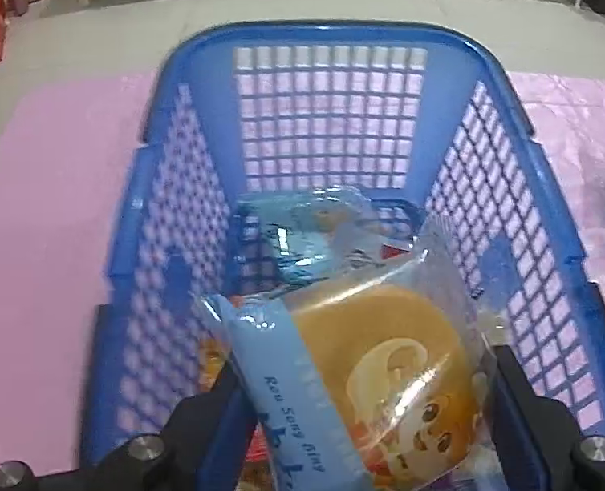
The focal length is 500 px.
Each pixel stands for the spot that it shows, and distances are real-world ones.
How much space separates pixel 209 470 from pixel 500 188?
0.19 meters

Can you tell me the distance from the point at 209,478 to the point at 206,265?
195 mm

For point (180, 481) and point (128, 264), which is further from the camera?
point (128, 264)

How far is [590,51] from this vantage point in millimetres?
1186

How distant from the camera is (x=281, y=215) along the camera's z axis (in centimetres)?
28.6

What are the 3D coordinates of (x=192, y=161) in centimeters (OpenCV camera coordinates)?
(-5.8, -4.3, 25.2)

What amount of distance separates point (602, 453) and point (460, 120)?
0.722 ft

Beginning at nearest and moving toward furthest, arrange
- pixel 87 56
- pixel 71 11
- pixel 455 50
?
pixel 455 50 < pixel 87 56 < pixel 71 11

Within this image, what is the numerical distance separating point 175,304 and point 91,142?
231mm

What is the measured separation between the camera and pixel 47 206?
33.7 centimetres

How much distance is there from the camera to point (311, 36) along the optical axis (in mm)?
247

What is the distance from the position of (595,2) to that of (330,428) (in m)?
1.77

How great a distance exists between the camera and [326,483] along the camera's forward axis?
91 millimetres

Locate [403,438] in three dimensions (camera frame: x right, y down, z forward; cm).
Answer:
(2.0, 4.0, 9.3)

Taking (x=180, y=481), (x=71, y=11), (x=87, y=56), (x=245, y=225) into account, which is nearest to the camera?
(x=180, y=481)

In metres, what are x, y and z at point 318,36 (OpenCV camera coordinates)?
(0.006, -0.111, 0.247)

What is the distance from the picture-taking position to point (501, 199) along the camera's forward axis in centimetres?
21.4

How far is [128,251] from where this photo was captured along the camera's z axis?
0.559 ft

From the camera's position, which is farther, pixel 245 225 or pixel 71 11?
pixel 71 11

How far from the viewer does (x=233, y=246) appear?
0.31 meters

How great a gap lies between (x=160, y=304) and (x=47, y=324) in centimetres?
14.1

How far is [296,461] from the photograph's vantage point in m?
0.09

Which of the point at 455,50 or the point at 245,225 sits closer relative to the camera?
the point at 455,50
